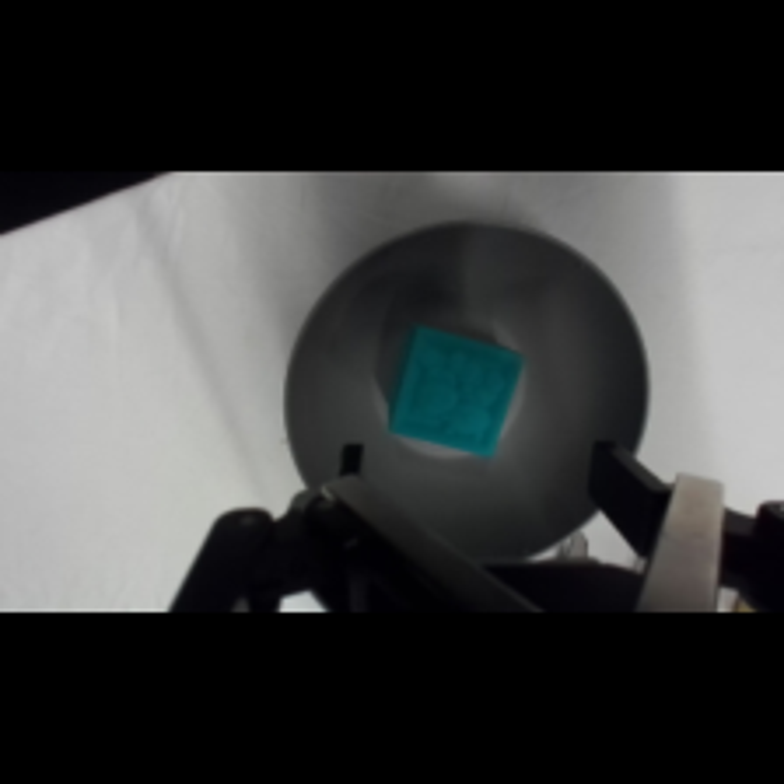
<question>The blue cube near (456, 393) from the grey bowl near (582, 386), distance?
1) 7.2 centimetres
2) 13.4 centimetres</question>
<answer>1</answer>
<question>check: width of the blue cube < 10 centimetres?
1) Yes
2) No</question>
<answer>1</answer>
